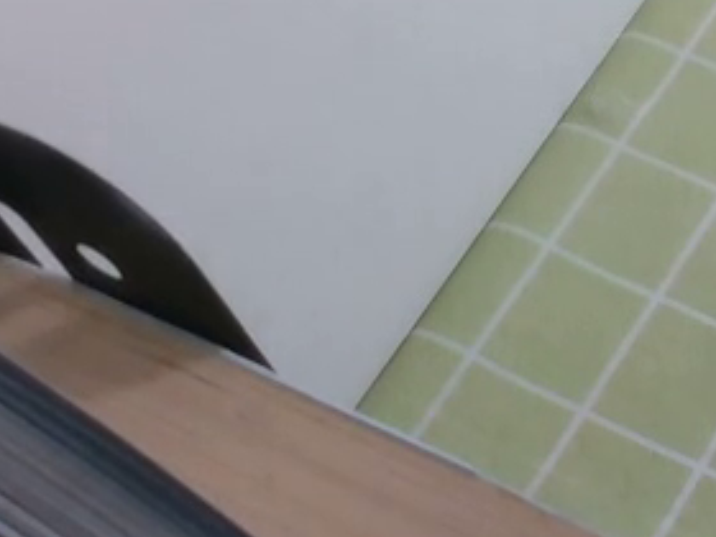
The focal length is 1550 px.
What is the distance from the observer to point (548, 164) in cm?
59.0

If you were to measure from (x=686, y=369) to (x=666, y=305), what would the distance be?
0.092ft

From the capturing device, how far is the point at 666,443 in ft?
1.652

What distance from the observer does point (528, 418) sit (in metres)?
0.520

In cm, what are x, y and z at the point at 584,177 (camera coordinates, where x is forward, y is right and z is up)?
(58.1, 8.5, 3.4)

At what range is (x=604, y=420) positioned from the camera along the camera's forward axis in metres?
0.514

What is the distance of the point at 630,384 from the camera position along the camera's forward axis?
52.1 cm

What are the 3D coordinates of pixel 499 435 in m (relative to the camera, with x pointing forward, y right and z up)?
(0.518, 0.047, -0.056)

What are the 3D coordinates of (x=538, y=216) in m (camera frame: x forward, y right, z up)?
(0.574, 0.067, 0.020)

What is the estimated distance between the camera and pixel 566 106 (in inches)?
24.37

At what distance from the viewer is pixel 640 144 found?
587mm

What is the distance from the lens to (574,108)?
60.8 centimetres

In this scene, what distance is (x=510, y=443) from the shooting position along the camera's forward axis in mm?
515
